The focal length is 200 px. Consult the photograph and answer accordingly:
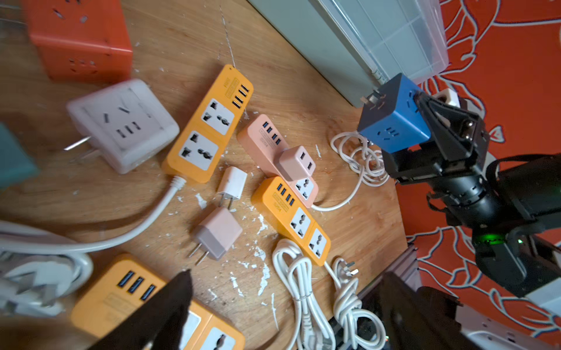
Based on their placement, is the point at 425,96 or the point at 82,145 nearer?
the point at 82,145

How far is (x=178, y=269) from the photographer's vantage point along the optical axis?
0.218m

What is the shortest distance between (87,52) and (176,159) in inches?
4.06

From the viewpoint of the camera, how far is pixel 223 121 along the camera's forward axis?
10.05 inches

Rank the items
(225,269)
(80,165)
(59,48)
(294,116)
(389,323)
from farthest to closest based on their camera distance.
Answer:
(294,116) > (225,269) > (80,165) > (59,48) > (389,323)

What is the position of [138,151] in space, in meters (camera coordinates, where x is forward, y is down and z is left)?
(0.165, -0.014, 0.122)

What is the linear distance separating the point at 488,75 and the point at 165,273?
0.809 m

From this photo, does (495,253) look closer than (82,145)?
No

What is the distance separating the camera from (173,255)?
0.217 metres

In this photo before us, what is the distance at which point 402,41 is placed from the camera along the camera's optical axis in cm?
35.2

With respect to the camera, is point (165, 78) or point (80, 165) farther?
point (165, 78)

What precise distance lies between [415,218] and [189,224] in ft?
2.328

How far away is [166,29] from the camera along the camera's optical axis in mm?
251

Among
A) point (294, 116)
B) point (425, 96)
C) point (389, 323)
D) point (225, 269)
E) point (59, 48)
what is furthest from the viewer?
point (294, 116)

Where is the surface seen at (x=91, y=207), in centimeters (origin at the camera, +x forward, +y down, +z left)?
(18.1, 3.3, 17.8)

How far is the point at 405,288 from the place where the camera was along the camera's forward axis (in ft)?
0.255

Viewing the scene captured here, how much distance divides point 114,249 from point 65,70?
0.509ft

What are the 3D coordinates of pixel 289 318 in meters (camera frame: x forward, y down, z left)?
(0.303, 0.215, -0.009)

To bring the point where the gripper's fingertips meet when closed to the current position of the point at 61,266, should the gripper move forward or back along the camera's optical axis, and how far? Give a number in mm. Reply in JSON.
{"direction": "forward", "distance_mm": 47}

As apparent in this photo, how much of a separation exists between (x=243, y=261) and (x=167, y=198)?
0.127 meters

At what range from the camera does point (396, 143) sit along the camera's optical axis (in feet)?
0.821

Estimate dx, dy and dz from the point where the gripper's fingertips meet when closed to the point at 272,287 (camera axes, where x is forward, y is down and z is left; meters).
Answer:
(0.197, 0.114, 0.017)

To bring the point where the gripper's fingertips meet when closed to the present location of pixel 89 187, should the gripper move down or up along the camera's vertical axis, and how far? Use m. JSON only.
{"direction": "up", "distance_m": 0.035}

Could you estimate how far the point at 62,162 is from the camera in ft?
0.568

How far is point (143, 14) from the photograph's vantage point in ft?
0.772

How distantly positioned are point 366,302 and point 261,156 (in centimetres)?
38.6

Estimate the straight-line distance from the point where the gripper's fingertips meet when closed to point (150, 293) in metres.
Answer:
0.153
